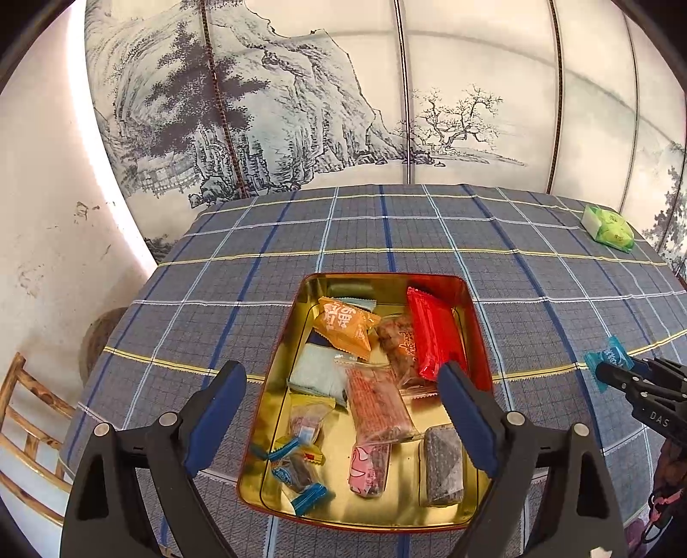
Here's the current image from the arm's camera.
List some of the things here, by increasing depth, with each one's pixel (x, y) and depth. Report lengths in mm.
1. clear plastic snack package: [368, 473], 151 mm
2. gold metal tray: [400, 507], 152 mm
3. clear plastic snack package: [441, 450], 152 mm
4. clear plastic snack package: [299, 479], 155 mm
5. clear plastic snack package: [379, 412], 174 mm
6. clear plastic snack package: [307, 413], 201 mm
7. red snack package: [438, 341], 227 mm
8. orange snack package: [346, 326], 232 mm
9. clear plastic snack package: [314, 371], 234 mm
10. clear plastic snack package: [395, 333], 251 mm

